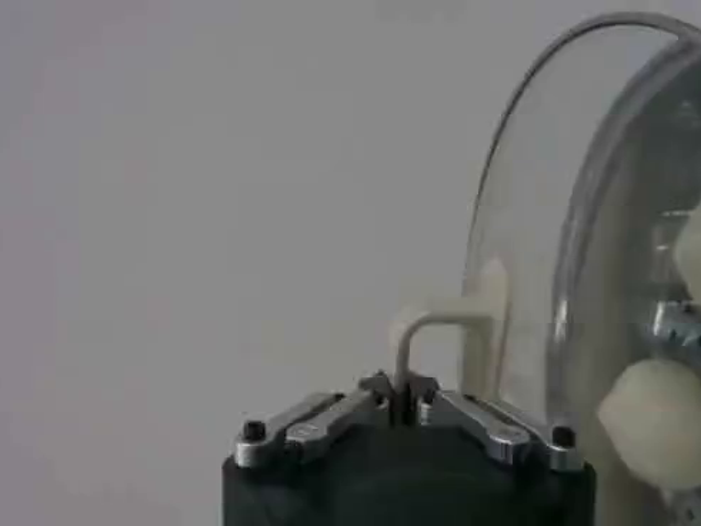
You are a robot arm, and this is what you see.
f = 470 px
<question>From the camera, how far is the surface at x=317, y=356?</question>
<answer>Roughly 57.5 centimetres</answer>
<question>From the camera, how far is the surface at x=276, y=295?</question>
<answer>Roughly 56.3 centimetres</answer>
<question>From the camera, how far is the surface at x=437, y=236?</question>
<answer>Roughly 53.4 centimetres</answer>
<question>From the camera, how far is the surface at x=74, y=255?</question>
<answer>Roughly 59.5 centimetres</answer>
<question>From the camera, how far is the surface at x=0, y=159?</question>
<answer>Roughly 58.1 centimetres</answer>
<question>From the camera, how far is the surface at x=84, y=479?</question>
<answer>Roughly 63.9 centimetres</answer>
